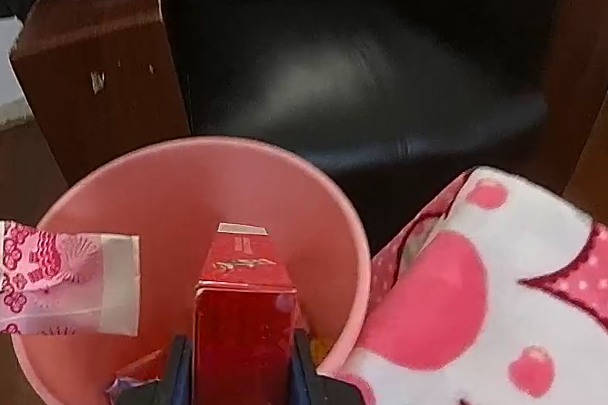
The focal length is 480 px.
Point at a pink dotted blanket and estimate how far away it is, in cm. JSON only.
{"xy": [519, 326], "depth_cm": 24.7}
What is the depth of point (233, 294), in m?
0.102
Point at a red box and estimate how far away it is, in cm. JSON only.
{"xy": [245, 295], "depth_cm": 10.2}
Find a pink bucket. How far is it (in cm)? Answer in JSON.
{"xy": [168, 194], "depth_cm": 36.6}
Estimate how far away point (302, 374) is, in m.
0.100
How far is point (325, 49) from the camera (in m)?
0.745
